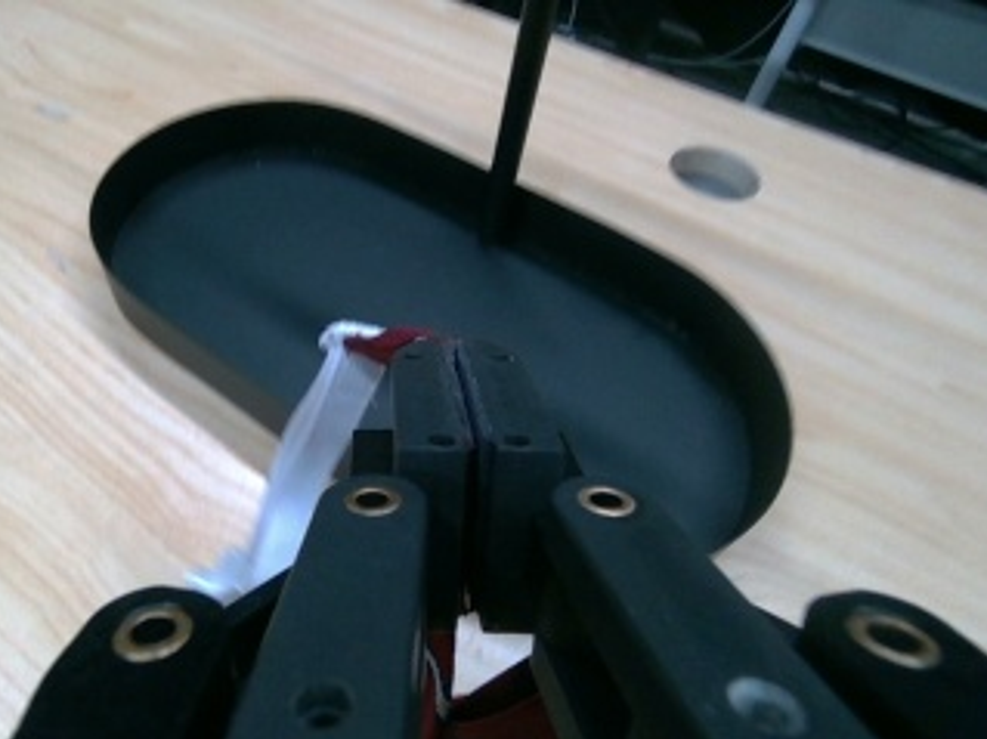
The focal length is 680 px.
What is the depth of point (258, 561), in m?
0.216
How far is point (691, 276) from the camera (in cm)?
27.2
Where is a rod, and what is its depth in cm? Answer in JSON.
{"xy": [524, 94], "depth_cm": 26.5}
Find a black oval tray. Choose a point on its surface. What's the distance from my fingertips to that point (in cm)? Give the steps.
Where the fingertips would meet: pixel (448, 410), depth ≈ 11.2 cm
Black oval tray: pixel (267, 233), depth ≈ 31.4 cm
Forward = object depth − fingertip depth = 31.4 − 11.2 = 20.2 cm
Right of the fingertips ≈ -6.8 cm
Down from the fingertips ≈ -7.1 cm
Distance = √(forward² + right² + down²) = √(20.2² + (-6.8)² + (-7.1)²) = 22.5 cm
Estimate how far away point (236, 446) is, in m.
0.245
